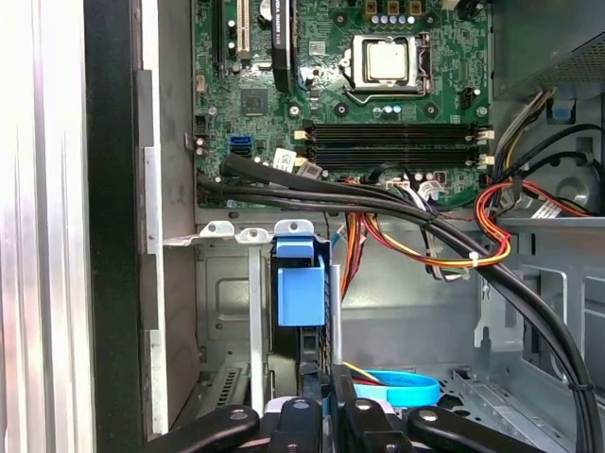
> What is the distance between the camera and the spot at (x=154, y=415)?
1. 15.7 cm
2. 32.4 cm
1. 15.7 cm
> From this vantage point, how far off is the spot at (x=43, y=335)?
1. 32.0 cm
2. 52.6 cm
1. 32.0 cm
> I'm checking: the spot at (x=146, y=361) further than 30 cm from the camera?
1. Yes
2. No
2. No
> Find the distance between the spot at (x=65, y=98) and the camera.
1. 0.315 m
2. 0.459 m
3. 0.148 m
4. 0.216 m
1. 0.315 m
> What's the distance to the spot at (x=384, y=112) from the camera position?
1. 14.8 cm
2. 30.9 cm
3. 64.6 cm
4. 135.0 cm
2. 30.9 cm
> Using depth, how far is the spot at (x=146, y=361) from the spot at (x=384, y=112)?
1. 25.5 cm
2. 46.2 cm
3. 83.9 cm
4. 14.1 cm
1. 25.5 cm
